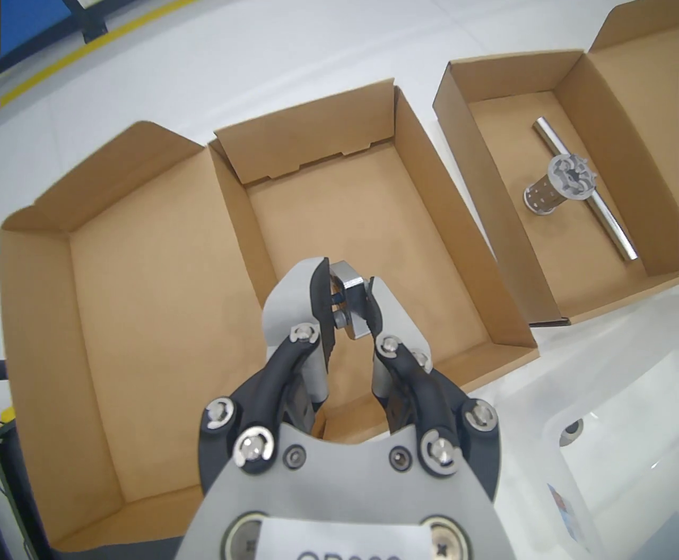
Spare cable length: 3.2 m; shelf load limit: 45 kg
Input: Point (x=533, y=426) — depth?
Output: ~0.263 m.
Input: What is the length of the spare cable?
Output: The spare cable is 3.2 m long.
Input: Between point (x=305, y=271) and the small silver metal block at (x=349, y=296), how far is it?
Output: ~0.026 m.
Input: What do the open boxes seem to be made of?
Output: The open boxes seem to be made of brown cardboard.
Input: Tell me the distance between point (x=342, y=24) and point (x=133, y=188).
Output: ~0.416 m.
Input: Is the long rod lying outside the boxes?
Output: No, it's inside a box.
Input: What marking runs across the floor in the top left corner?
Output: A yellow stripe runs across the pale floor there.
